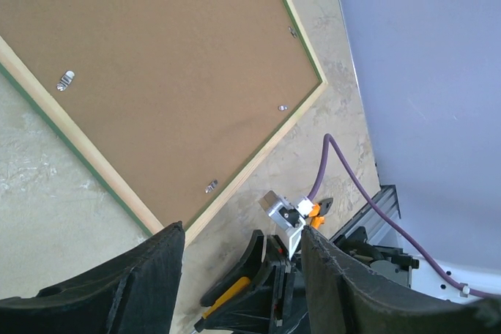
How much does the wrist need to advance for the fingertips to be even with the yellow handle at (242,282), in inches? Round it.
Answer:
Approximately 4 inches.
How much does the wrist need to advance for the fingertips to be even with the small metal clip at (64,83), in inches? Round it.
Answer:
Approximately 8 inches.
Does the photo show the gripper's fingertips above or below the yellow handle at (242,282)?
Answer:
In the photo, the gripper's fingertips are above the yellow handle at (242,282).
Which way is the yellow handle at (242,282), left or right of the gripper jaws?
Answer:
From what I can see, left.
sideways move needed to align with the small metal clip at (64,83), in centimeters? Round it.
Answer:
I'd say 19 centimeters left.
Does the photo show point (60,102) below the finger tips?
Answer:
No.
